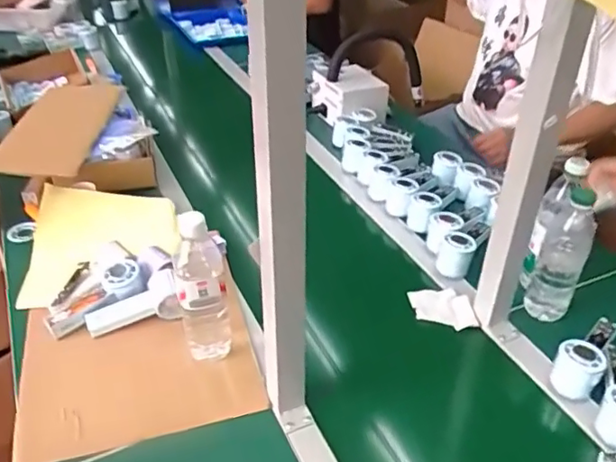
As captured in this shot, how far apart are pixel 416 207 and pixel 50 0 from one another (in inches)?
53.41

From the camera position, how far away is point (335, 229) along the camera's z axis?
1276mm

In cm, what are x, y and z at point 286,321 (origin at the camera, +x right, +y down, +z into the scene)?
(-2.6, 11.0, 70.3)

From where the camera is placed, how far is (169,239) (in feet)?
3.589

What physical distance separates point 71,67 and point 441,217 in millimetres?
1033

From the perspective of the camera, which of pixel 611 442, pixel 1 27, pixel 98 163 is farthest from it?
pixel 1 27

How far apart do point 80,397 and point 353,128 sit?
2.587ft

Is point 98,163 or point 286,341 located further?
point 98,163

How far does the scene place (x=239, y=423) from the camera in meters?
0.715

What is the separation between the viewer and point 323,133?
135.7cm

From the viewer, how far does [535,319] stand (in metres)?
0.886

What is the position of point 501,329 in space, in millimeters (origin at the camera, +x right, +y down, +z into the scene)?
(283, 144, 849)

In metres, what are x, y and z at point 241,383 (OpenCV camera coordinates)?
(-0.089, 0.203, 0.771)

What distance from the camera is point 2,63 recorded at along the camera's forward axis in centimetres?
152.9

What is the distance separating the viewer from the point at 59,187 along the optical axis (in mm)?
1034

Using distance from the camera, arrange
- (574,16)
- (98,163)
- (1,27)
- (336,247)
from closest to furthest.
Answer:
1. (574,16)
2. (98,163)
3. (336,247)
4. (1,27)

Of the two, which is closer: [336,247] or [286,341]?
[286,341]

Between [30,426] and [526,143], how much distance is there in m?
0.707

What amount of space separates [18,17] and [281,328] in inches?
59.46

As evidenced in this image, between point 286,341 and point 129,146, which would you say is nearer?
point 286,341

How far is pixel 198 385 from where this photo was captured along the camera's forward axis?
776 millimetres

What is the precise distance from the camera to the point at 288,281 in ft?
2.230

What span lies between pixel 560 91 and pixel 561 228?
0.221 meters
